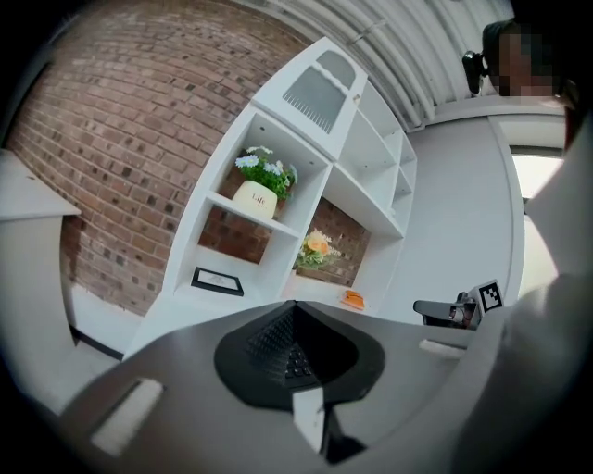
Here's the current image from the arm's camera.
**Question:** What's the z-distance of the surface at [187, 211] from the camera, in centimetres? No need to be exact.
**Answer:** Around 25 cm.

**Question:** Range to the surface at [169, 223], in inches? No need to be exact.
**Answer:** Around 18 in.

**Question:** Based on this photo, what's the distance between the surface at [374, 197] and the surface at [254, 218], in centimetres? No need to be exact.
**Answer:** Around 65 cm.

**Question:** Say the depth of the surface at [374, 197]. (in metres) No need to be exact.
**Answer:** Around 0.68 m.

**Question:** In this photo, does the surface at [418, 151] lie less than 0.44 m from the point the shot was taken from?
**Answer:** Nope.

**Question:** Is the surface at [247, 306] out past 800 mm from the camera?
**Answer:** Nope.

